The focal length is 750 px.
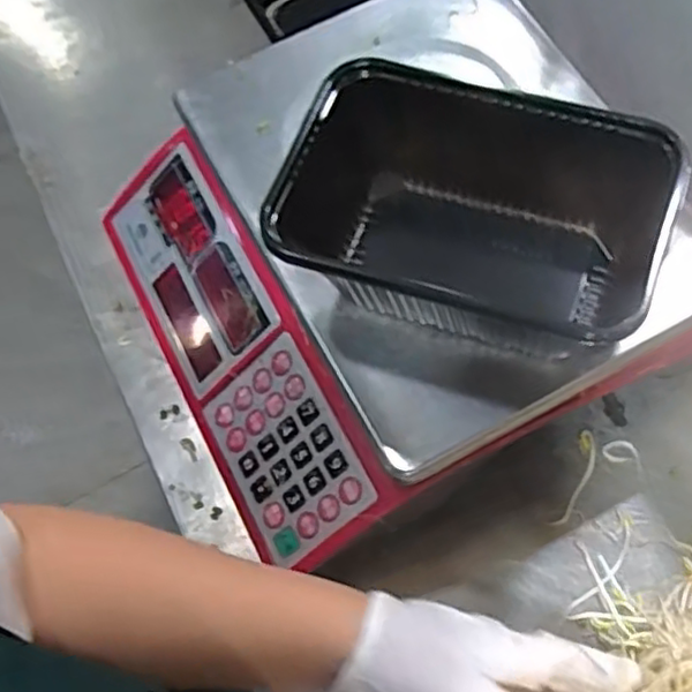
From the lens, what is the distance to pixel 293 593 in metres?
0.337

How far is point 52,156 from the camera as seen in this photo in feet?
2.104

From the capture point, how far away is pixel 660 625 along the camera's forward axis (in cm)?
39.7

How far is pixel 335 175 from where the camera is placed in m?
0.434

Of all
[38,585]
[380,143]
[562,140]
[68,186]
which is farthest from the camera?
[68,186]

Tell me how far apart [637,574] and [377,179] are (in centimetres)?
27.5

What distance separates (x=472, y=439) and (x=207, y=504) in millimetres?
201

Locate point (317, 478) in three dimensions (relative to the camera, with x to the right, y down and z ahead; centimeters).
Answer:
(-1.5, 7.4, 41.9)

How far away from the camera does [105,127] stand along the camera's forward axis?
2.151 feet

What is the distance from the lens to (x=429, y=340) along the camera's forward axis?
0.394 metres

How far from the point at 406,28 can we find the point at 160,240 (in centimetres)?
20.9

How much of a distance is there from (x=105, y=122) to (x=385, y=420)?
402mm

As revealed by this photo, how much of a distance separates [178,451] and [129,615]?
0.184m

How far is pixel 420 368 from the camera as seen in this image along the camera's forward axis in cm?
38.9

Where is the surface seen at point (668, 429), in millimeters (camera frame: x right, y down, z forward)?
(210, 53, 462)

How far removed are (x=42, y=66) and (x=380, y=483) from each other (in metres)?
0.494

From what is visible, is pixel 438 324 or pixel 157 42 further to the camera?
pixel 157 42

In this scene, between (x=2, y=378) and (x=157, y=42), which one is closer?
(x=157, y=42)

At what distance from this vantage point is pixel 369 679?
301 millimetres

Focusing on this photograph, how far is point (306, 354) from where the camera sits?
425 millimetres

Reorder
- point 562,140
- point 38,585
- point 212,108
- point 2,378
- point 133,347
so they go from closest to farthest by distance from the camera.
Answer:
point 38,585, point 562,140, point 212,108, point 133,347, point 2,378

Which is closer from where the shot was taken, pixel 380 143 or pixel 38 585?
pixel 38 585

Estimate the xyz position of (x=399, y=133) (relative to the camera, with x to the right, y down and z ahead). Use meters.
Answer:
(0.031, -0.109, 0.414)
